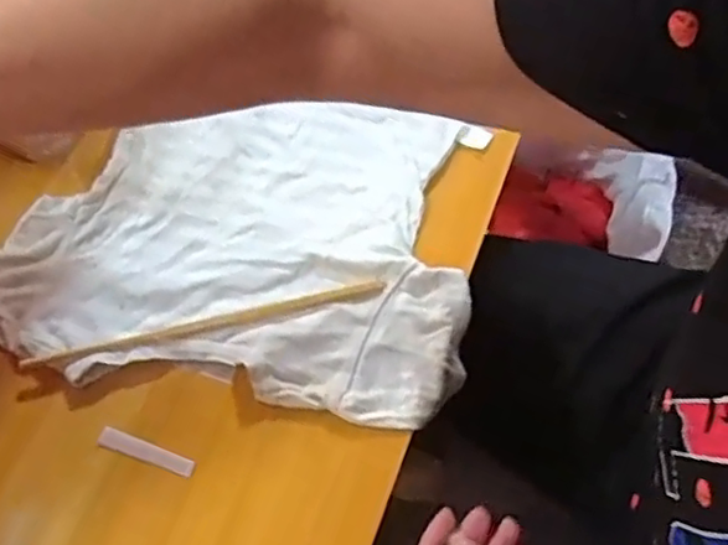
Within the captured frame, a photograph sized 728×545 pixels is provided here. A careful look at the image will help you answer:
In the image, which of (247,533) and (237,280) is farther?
(237,280)

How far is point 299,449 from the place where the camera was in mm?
462

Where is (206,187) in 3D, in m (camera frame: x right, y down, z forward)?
(-0.111, -0.060, 0.545)

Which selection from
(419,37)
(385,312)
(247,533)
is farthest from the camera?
(385,312)

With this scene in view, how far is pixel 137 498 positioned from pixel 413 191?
0.266 metres

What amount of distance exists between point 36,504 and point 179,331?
127 mm

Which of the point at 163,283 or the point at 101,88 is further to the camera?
the point at 163,283

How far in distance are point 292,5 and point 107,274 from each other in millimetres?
279

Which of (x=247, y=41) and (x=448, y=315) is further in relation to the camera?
(x=448, y=315)

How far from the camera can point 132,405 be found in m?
0.469

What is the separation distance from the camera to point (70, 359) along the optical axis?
0.476m

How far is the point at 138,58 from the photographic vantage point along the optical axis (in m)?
0.300

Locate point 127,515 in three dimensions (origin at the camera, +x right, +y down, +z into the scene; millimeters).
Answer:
(-136, 140, 445)

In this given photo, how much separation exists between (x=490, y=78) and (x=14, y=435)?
0.353 metres

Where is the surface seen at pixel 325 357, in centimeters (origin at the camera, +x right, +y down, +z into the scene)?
(-2.4, 5.3, 47.8)

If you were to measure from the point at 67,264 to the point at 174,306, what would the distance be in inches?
3.16

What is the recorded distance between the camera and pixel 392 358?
48.1 cm

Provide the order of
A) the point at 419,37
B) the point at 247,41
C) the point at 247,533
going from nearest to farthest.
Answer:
1. the point at 419,37
2. the point at 247,41
3. the point at 247,533

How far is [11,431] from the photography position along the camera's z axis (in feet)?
1.513

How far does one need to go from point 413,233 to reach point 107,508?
0.842 ft

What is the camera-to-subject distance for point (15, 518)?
0.441 meters

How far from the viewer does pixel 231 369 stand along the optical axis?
18.75 inches

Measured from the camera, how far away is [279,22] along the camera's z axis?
0.298 m
